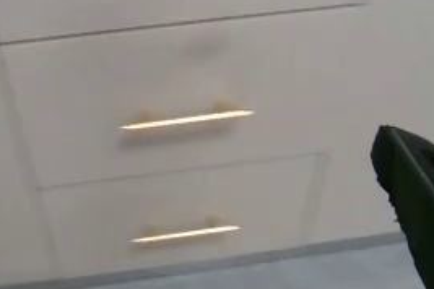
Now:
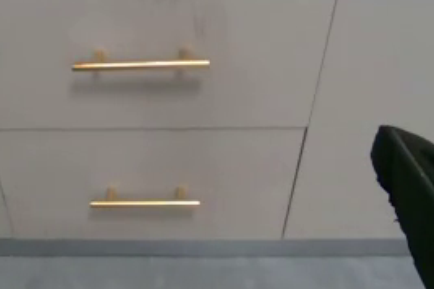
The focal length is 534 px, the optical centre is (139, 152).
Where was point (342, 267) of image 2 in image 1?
[353, 261]
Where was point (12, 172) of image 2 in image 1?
[58, 223]
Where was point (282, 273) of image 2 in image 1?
[303, 275]
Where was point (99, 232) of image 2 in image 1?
[136, 263]
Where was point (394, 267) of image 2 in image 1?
[400, 256]
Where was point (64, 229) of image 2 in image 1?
[103, 265]
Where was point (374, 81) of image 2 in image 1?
[380, 107]
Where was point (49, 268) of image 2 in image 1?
out of view
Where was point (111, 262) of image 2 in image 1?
[149, 288]
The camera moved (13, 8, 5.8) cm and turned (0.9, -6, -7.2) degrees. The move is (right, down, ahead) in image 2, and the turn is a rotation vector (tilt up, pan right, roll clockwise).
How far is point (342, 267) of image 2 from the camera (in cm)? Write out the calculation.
Same point in image 1: (353, 261)
Lens distortion: small
Without the rotation = (353, 261) rotated by (-0.9, 6, 7.2) degrees = (405, 306)
Parallax in x = 405 - 342 = 63 px
Pixels from centre = 405 - 139 = 266 px
Depth = (focal length * move right - pixels from centre * move ahead) / parallax = (534 * 13 - 266 * 5.8) / 63 = (6942 - 1542.8) / 63 = 5399.2 / 63 = 85.7 cm
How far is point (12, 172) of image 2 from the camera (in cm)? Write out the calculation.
Same point in image 1: (58, 223)
Lens distortion: small
Without the rotation = (58, 223) rotated by (-0.9, 6, 7.2) degrees = (106, 224)
Parallax in x = 106 - 12 = 94 px
Pixels from centre = 106 - 139 = -33 px
Depth = (focal length * move right - pixels from centre * move ahead) / parallax = (534 * 13 - (-33) * 5.8) / 94 = (6942 - (-191.4)) / 94 = 7133.4 / 94 = 75.9 cm
